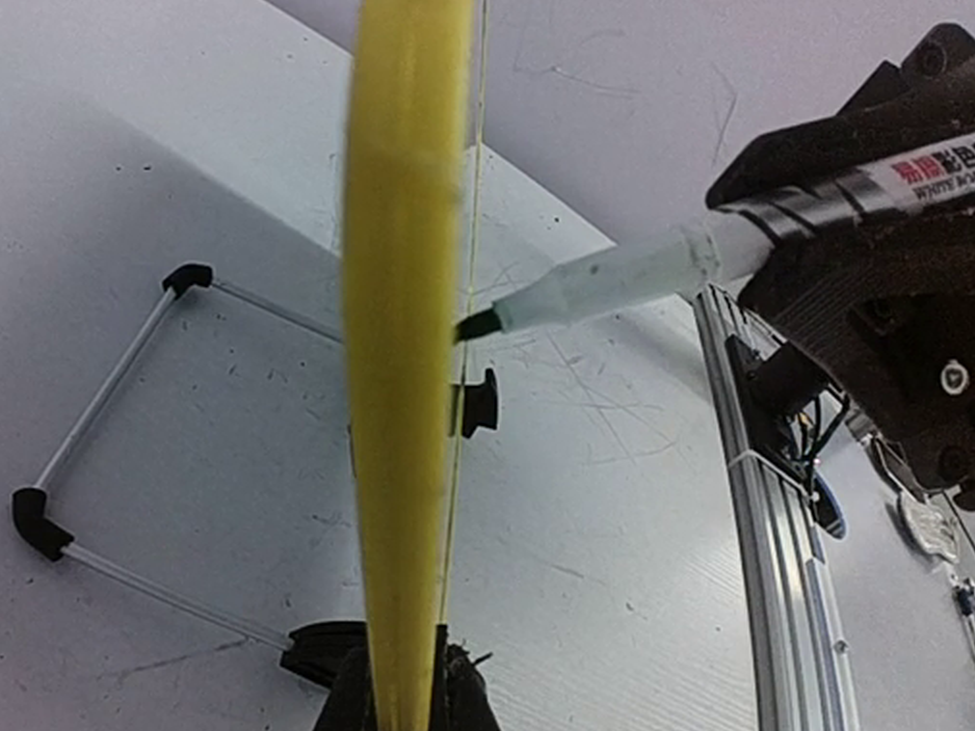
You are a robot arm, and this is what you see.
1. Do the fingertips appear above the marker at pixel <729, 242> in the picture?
no
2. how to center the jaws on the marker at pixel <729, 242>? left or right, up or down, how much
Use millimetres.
right by 42; up by 64
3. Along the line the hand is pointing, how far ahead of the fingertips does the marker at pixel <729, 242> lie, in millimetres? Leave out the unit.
16
